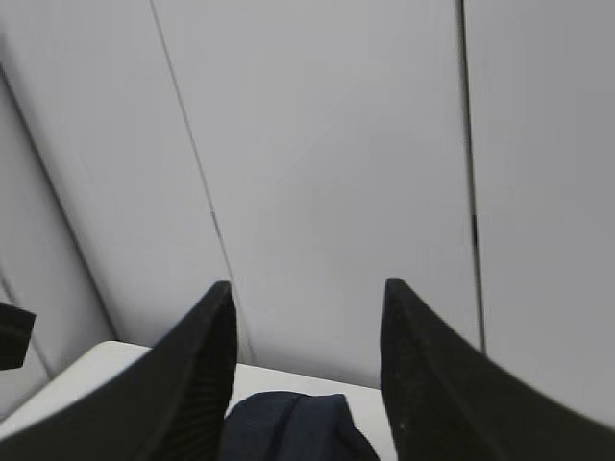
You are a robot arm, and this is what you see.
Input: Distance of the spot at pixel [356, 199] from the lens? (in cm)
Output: Roughly 48.4cm
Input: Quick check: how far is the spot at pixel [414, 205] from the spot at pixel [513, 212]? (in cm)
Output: Roughly 8.8cm
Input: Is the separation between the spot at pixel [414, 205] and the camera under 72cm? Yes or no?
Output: Yes
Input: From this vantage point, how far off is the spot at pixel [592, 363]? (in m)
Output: Roughly 0.458m
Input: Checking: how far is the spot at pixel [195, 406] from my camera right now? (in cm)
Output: Roughly 8.1cm
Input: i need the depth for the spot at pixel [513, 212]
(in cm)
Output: Roughly 41.9cm
